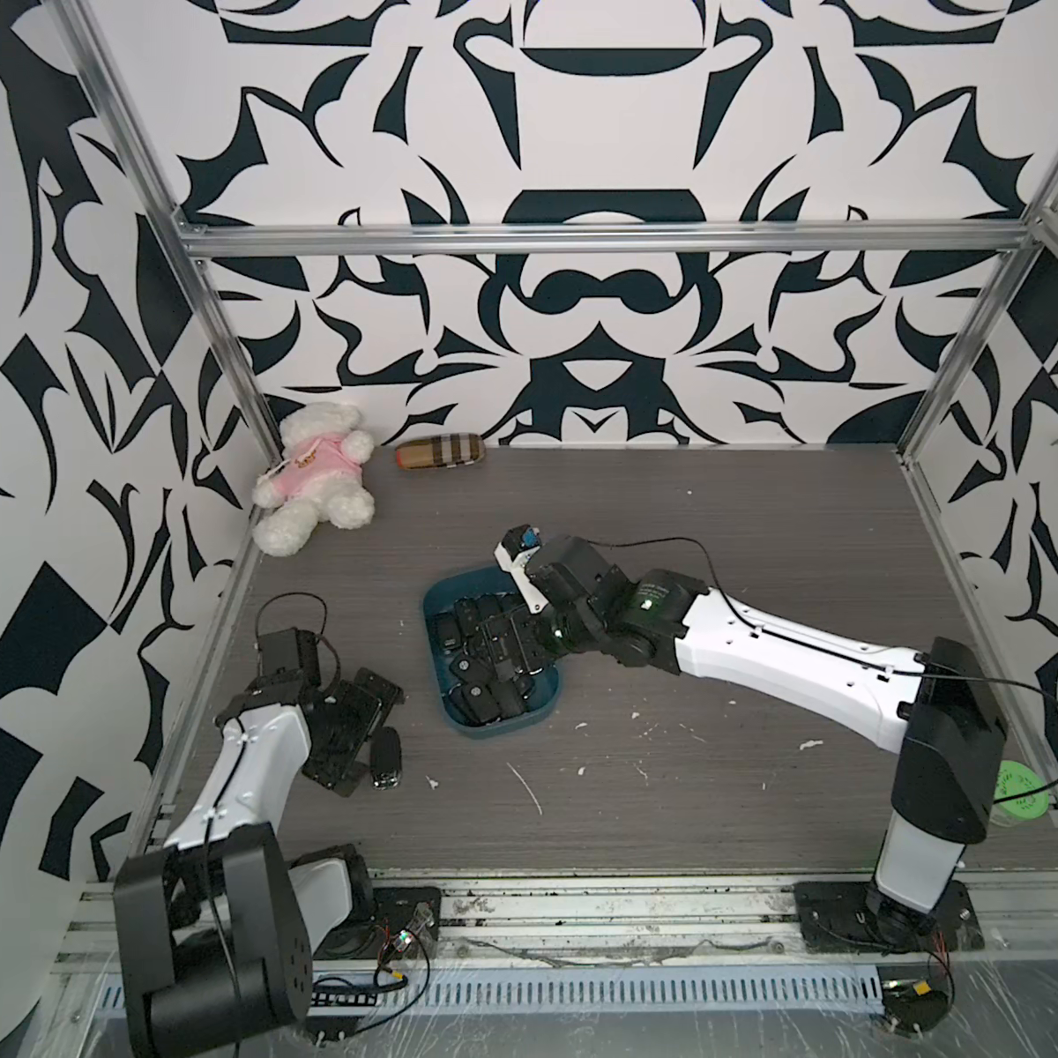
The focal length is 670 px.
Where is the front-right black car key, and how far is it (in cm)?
(510, 695), 90.1 cm
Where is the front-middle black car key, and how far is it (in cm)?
(450, 632), 96.2 cm
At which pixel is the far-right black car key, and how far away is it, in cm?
(492, 649), 69.1 cm
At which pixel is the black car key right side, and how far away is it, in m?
(532, 657), 0.693 m
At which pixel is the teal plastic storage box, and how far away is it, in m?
(446, 587), 0.967 m
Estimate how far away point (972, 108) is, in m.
0.833
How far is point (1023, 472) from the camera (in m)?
0.985
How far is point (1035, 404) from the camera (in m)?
0.953
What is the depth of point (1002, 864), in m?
0.801
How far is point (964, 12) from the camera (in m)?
0.754
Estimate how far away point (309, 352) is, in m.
1.103
